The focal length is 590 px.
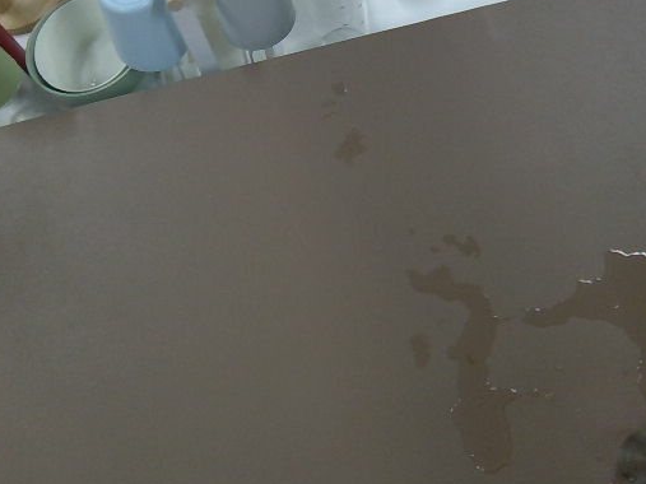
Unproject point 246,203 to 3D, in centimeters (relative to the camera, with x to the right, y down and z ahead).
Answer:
(-6.4, -3.3, 49.9)

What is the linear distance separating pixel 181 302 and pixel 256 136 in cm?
15.7

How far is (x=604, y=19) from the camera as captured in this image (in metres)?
0.514

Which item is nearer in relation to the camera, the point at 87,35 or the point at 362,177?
the point at 362,177

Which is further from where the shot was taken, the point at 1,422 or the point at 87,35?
the point at 87,35

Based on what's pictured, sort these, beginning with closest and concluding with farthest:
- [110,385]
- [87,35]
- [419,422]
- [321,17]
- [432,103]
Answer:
[419,422], [110,385], [432,103], [321,17], [87,35]

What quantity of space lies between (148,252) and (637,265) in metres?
0.386

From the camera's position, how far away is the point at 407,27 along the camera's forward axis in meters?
0.536

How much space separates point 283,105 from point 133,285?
0.661 feet

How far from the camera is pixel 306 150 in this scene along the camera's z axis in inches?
20.01

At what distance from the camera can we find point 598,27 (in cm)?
51.2

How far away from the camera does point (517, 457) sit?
40.9 centimetres

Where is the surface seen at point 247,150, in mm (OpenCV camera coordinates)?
(-65, -79, 515)

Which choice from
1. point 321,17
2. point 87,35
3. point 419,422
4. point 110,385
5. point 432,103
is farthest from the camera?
point 87,35

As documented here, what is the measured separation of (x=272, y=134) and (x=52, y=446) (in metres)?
0.304

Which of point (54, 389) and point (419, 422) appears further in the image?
point (54, 389)

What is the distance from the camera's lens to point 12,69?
0.581 meters

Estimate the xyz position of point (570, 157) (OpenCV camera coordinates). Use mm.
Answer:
(200, -69, 477)

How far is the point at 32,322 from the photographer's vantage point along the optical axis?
0.488 meters

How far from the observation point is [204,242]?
1.616ft

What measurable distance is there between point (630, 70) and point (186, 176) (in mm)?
387

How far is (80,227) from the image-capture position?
1.679ft

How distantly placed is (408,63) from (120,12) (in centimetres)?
25.2
